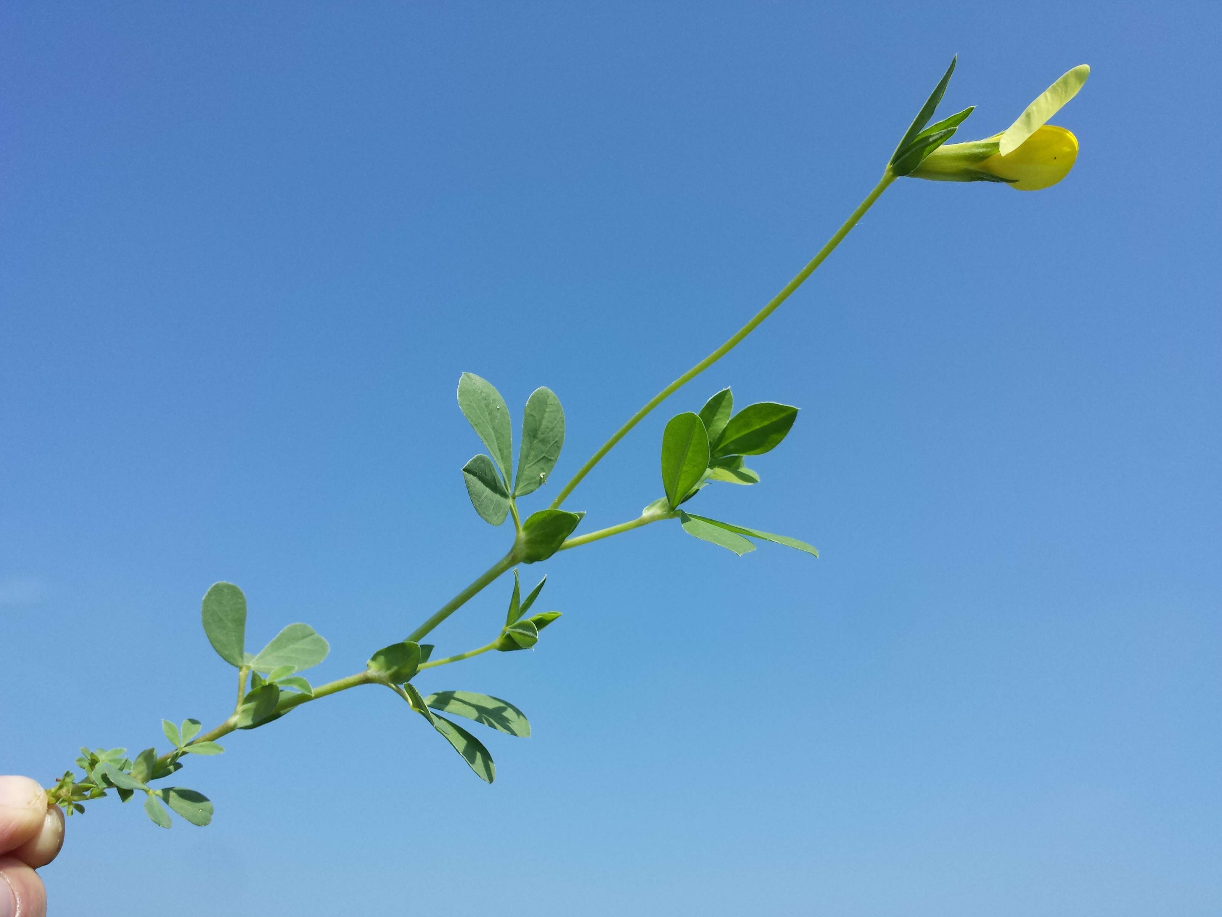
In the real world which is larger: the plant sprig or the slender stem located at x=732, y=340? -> the plant sprig
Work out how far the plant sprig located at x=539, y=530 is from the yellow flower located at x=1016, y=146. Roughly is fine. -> around 4 inches
